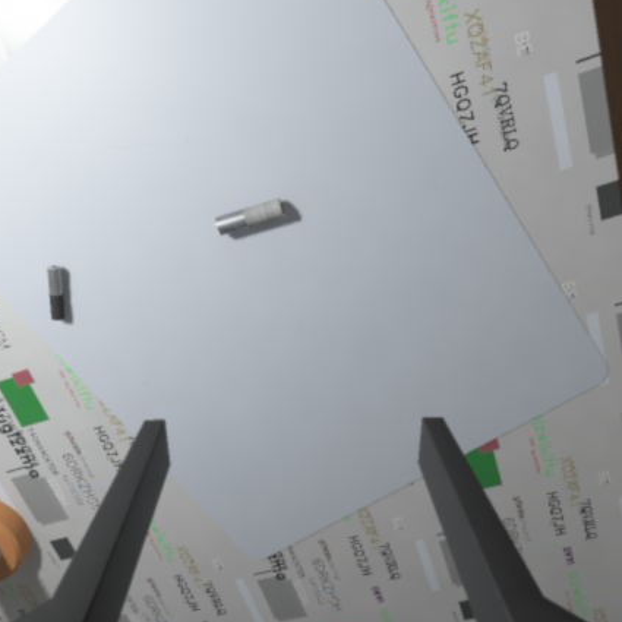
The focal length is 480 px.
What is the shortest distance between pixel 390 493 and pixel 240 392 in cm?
16.8

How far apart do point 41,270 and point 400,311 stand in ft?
0.95

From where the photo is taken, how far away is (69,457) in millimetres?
443

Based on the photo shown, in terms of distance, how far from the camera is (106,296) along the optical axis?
1.249 feet

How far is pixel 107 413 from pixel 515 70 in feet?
1.38

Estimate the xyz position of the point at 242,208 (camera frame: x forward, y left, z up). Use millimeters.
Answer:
(353, 52, 77)

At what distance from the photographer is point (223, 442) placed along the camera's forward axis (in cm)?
43.4

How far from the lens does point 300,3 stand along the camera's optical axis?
0.988ft

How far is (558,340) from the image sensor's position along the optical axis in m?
0.40

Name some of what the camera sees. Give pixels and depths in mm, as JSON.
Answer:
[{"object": "battery", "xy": [249, 217], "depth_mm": 342}]

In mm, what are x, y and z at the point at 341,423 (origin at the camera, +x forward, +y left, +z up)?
(426, -26, -97)

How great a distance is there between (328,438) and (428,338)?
125 mm

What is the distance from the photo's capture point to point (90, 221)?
35.7cm

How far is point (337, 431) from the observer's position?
429 mm

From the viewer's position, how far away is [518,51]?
1.033 ft
